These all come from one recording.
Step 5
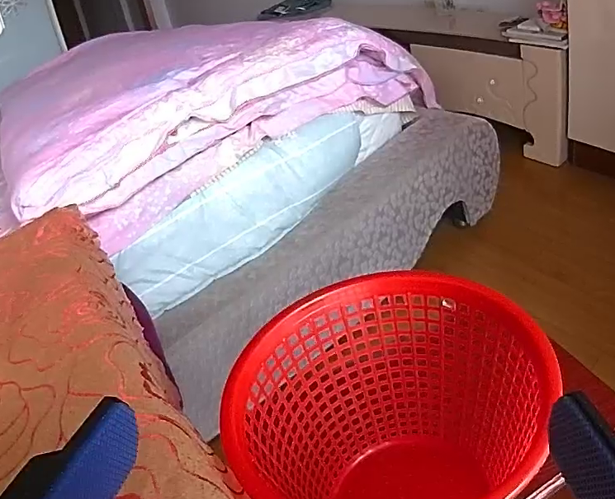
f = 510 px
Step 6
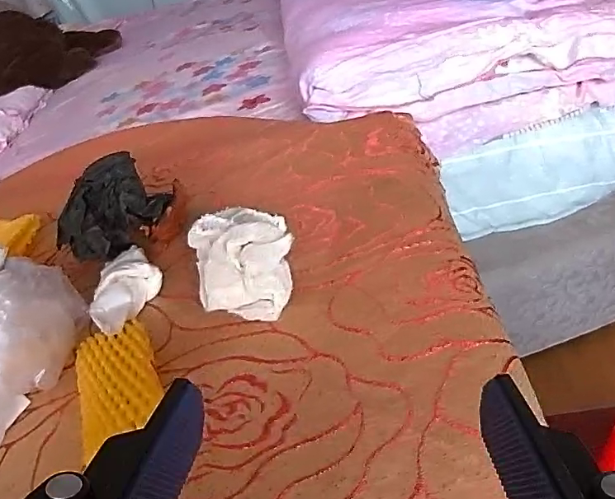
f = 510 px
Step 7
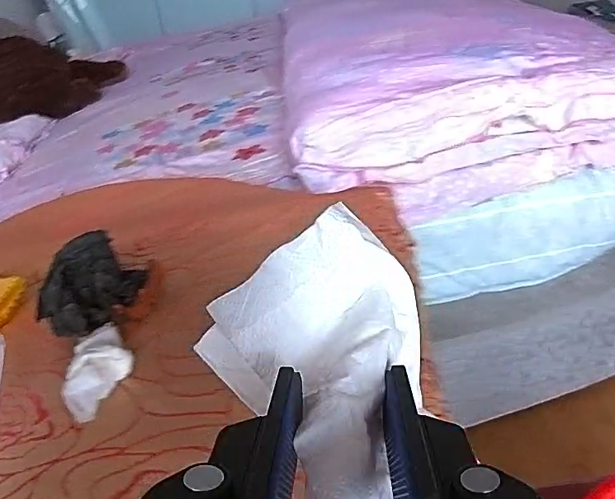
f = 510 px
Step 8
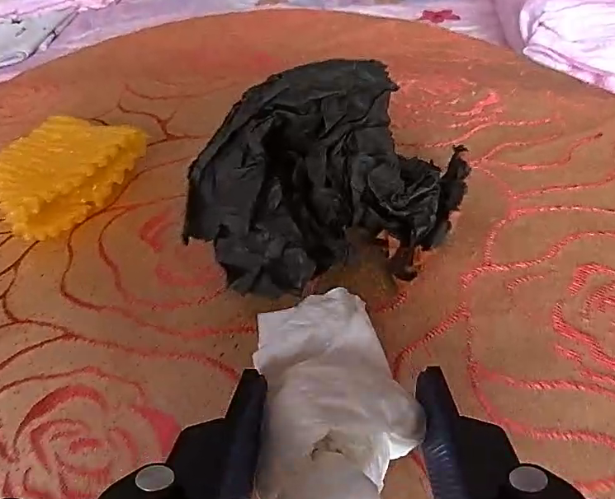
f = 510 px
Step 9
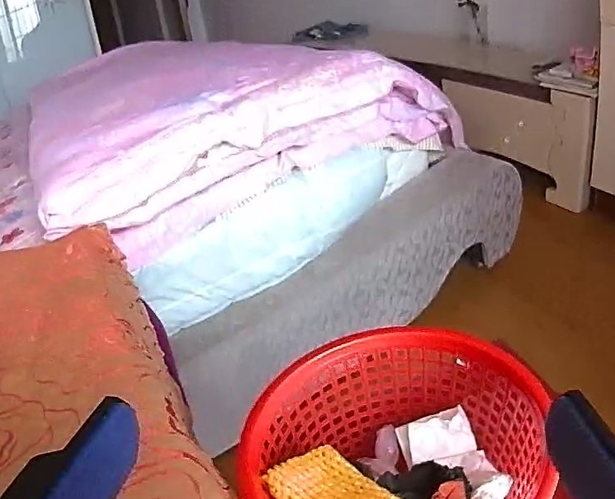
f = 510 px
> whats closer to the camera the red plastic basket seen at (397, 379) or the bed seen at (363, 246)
the red plastic basket
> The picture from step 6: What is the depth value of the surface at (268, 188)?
36.5 centimetres
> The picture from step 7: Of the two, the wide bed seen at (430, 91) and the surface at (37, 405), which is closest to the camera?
the surface at (37, 405)
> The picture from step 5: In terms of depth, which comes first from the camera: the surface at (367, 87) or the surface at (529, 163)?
the surface at (367, 87)
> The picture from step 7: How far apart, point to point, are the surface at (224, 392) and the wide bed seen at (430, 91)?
57.9 centimetres
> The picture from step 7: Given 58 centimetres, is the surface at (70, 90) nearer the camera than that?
no
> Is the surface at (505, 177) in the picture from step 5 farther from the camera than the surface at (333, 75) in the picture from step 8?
yes
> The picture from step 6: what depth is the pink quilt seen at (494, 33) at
67.5 centimetres
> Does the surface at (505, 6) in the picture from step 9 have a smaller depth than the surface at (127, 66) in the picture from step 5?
no
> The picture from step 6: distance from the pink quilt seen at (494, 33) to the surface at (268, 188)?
51.7 centimetres
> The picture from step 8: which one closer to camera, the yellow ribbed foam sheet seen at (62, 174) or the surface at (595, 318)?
the surface at (595, 318)
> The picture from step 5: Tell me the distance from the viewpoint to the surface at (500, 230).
125.3 centimetres
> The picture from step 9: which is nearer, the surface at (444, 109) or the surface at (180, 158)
the surface at (180, 158)
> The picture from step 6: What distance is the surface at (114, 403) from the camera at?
21.3 centimetres
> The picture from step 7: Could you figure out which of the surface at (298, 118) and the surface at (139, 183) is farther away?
the surface at (298, 118)
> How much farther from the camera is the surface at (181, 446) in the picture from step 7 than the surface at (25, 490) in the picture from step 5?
18.0 centimetres
